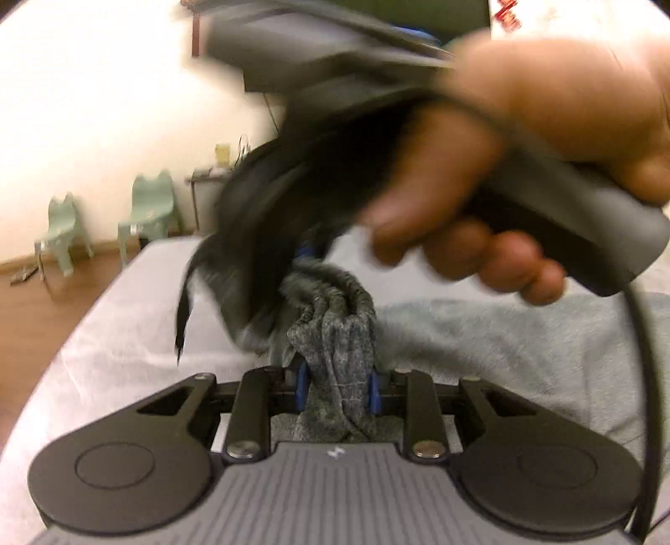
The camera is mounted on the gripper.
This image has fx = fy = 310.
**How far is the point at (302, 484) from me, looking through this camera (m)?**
0.05m

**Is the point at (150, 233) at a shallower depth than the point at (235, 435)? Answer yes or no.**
no

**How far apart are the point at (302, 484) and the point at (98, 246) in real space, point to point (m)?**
2.27m

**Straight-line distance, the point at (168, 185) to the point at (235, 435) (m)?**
1.76m

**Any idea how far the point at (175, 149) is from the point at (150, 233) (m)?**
0.53m

